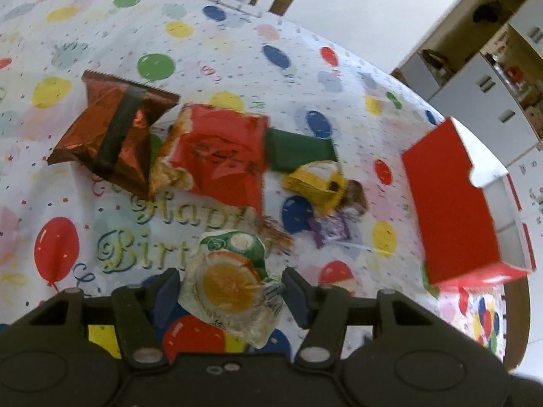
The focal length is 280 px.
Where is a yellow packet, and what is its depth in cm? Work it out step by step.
Position in the image: (322, 183)
Edges: (300, 166), (341, 200)
Size in pixels = √((341 - 300)² + (200 - 166)²) = 53 px
Physical size ≈ 4.5 cm
Distance = focal length · physical size / size in pixels = 280 · 4.5 / 53 = 23.8 cm
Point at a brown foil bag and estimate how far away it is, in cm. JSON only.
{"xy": [108, 138], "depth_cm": 17.3}
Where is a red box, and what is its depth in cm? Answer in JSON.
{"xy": [455, 220], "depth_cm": 26.1}
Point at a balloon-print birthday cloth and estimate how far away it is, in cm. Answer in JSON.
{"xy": [24, 229], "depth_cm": 16.1}
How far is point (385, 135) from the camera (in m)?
0.371
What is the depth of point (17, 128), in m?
0.186
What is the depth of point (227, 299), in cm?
13.3
